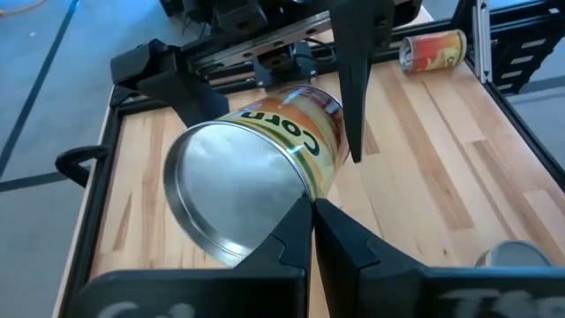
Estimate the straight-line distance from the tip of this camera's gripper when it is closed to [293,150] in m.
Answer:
0.024

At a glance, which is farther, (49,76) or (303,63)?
(49,76)

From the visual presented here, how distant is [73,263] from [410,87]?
2.149 ft

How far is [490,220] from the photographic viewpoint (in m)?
0.407

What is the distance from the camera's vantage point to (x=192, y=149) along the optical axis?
5.13 inches

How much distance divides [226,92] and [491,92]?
51.5 cm

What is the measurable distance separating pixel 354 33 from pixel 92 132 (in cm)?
210.4

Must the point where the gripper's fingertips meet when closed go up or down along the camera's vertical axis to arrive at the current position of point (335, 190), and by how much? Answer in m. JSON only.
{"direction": "down", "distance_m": 0.026}

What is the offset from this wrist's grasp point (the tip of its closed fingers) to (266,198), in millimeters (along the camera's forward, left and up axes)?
(23, 19, 2)

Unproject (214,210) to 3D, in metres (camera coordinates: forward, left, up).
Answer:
(0.143, 0.035, -0.024)

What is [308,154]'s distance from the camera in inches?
4.56

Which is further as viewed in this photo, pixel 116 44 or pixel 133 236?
pixel 116 44

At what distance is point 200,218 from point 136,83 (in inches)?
3.69

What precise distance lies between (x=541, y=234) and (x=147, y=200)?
60.1cm

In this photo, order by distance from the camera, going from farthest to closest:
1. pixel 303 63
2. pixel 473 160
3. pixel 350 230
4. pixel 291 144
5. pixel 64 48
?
pixel 64 48, pixel 303 63, pixel 473 160, pixel 291 144, pixel 350 230

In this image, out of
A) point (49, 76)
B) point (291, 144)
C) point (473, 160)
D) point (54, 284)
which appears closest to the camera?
point (291, 144)

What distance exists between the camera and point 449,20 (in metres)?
0.588

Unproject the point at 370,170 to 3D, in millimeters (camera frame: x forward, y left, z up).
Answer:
(474, -141, -13)

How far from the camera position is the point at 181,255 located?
0.436 meters

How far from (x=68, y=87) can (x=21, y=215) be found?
103.6 centimetres

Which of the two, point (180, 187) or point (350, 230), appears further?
point (180, 187)

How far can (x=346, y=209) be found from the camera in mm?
443

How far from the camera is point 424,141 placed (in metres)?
0.489

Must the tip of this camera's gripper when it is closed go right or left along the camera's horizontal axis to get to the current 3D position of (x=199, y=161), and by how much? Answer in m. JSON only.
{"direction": "left", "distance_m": 0.050}

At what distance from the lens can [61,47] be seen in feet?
7.912

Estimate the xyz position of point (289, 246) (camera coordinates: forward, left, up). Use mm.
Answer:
(68, -1, -20)

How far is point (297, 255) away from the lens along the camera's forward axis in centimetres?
6.3
